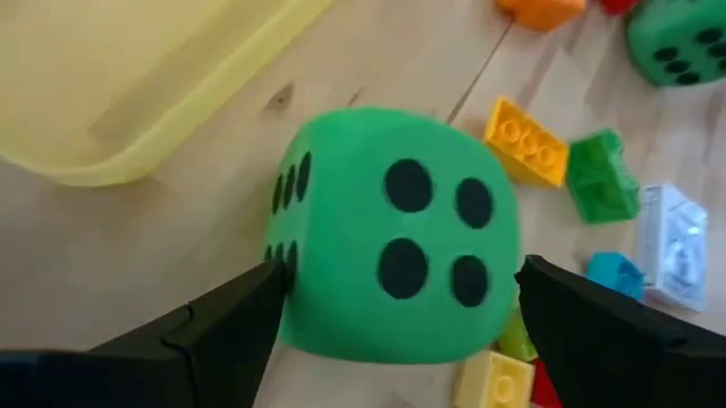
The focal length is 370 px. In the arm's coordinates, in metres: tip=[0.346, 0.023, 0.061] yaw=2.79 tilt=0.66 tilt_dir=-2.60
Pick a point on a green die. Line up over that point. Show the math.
Green die: pixel (390, 237)
Where the gripper would land: (400, 271)
Offset right in the picture ≈ -0.006 m
Offset up in the picture ≈ 0.010 m
Picture right, in the arm's axes = (cos(yaw), sin(yaw)) = (cos(2.79), sin(2.79)) = (-0.939, 0.344)
Picture up, in the arm's axes = (-sin(yaw), cos(yaw)) = (-0.344, -0.939)
Move = offset right × picture right + offset up × picture up = -0.006 × (-0.939, 0.344) + 0.010 × (-0.344, -0.939) = (0.002, -0.011) m
New position = tip + move = (0.346, 0.023) + (0.002, -0.011) = (0.348, 0.012) m
Distance to move = √(0.002² + (-0.011)²) = 0.011 m
Lined up already (within 0.02 m)? 0.011 < 0.02, so yes
